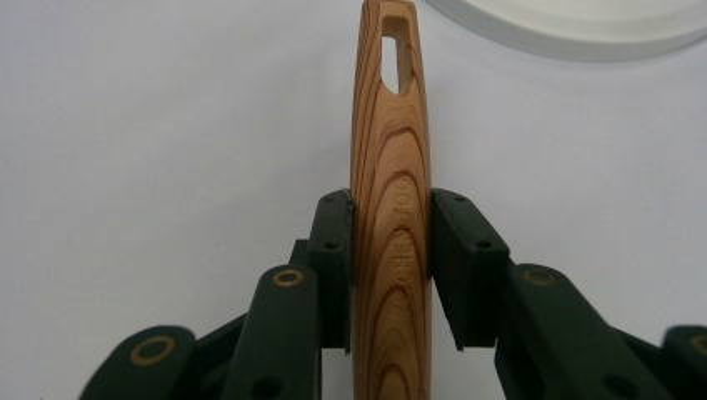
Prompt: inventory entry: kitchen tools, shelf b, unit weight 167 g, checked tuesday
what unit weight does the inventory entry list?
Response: 167 g

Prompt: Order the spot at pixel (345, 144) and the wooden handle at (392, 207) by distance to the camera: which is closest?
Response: the wooden handle at (392, 207)

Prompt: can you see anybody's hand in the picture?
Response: no, no hand in view

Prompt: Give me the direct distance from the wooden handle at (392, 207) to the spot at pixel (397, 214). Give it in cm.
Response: ~0.2 centimetres

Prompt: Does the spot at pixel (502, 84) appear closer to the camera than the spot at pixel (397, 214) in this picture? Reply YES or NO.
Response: NO

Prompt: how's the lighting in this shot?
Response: a bit dim and greyish

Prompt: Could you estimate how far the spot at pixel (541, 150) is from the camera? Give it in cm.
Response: ~14.4 centimetres

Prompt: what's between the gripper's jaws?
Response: a wooden-looking handle with a slot at the end

